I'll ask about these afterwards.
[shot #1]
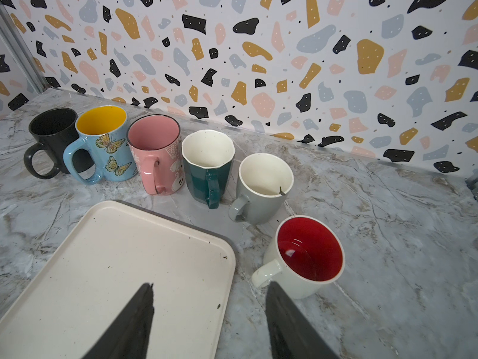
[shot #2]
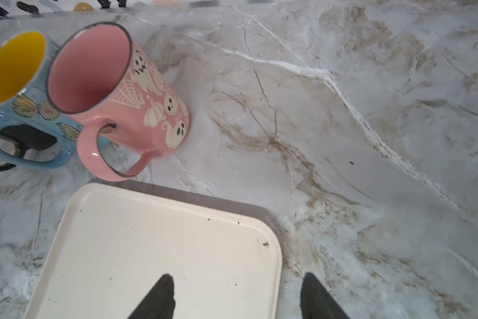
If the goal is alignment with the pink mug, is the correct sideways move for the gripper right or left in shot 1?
Left

